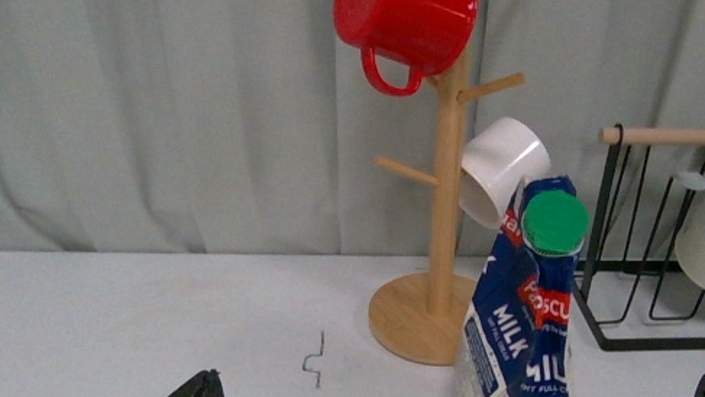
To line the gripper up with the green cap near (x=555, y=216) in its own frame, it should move 2.7 inches to the right and 2.2 inches down.
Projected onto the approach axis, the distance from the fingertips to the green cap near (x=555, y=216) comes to 6.9 inches.
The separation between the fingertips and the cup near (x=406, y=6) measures 11.9 inches.
